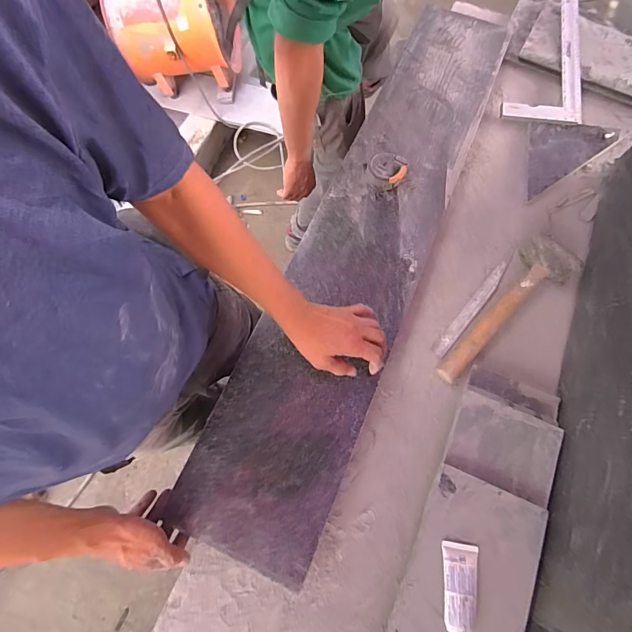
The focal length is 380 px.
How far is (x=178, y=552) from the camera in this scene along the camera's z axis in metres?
0.55

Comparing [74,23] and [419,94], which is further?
[419,94]

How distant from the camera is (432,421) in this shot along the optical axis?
0.63 meters

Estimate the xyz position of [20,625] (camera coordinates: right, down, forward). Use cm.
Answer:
(-88.1, 92.3, 124.5)

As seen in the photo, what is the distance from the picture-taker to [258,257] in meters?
0.45

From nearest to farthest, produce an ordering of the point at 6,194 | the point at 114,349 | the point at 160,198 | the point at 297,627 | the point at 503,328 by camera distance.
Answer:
the point at 6,194, the point at 114,349, the point at 160,198, the point at 297,627, the point at 503,328

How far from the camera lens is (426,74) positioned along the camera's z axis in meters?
0.82

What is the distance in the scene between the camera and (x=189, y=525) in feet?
1.85

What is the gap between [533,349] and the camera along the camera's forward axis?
26.49 inches

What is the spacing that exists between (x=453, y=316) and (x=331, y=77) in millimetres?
554

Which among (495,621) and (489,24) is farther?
(489,24)

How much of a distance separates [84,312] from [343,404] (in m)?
0.45

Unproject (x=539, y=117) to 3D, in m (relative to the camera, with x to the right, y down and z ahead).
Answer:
(0.494, -0.438, 0.791)

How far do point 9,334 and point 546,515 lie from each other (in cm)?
61.3

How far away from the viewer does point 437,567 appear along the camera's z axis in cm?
50.5

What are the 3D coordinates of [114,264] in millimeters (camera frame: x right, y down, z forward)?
(-116, -30, 223)

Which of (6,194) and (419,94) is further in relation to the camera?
(419,94)

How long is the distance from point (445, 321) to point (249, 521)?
44.8 centimetres

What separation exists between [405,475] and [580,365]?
13.14 inches

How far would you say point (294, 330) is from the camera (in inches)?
20.50

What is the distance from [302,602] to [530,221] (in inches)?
30.33

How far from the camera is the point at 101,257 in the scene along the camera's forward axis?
208 mm

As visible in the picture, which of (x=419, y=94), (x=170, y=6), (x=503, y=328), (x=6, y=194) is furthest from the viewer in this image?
(x=170, y=6)
